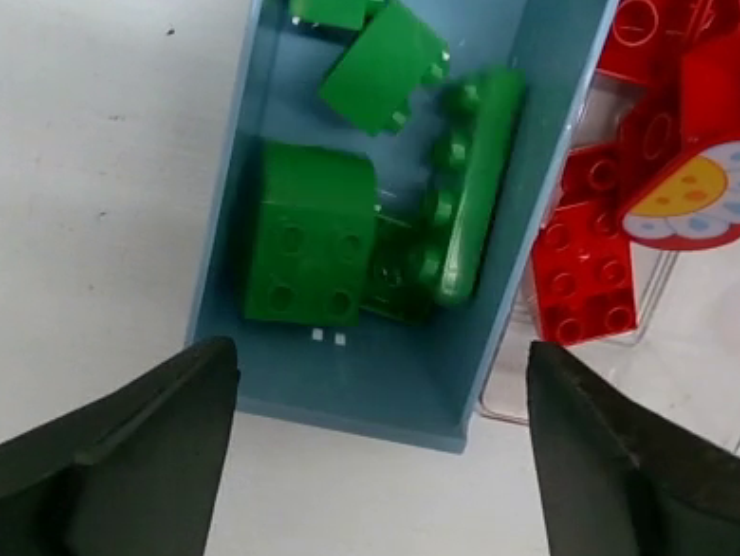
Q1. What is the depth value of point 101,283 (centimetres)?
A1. Point 101,283 sits about 24.9 centimetres away.

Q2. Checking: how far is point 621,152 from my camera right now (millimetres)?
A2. Point 621,152 sits about 216 millimetres away.

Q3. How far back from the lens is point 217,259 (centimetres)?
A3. 18.4 centimetres.

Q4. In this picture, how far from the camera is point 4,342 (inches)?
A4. 10.1 inches.

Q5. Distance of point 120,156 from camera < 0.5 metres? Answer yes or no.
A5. yes

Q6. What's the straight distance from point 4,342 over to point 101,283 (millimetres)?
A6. Roughly 41 millimetres in a straight line.

